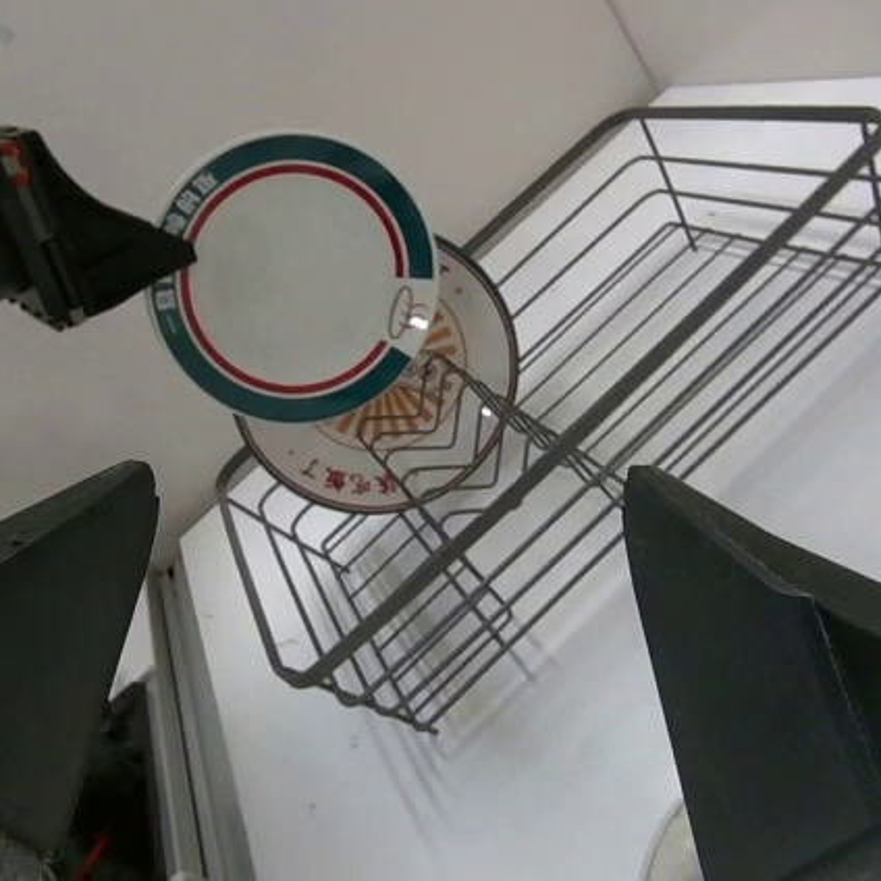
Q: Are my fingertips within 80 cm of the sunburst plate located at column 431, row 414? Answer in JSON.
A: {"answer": true}
